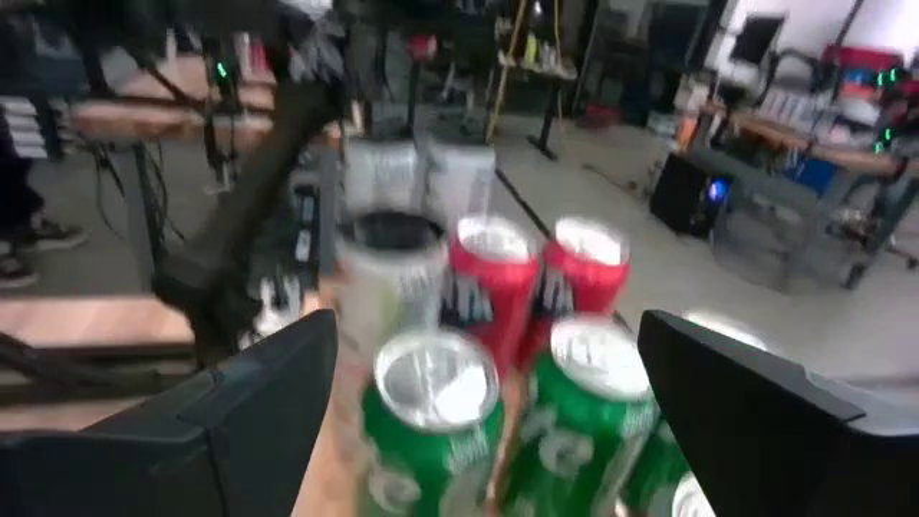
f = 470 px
If detections are sorted by top-left-origin y in descending order, which comes first, the red-and-white can at (x=585, y=252) or the green can at (x=592, y=410)?
(a) the red-and-white can
(b) the green can
(b)
Viewing this photo on a small screen that starts at the top and scrolls down, which of the green can at (x=592, y=410) or the red-and-white can at (x=585, y=252) comes into view last?
(a) the green can
(b) the red-and-white can
(a)
In a camera coordinate system whose z axis points into the scene, would the green can at (x=592, y=410) sit at a higher z than the red-and-white can at (x=585, y=252)?
(a) no
(b) yes
(a)
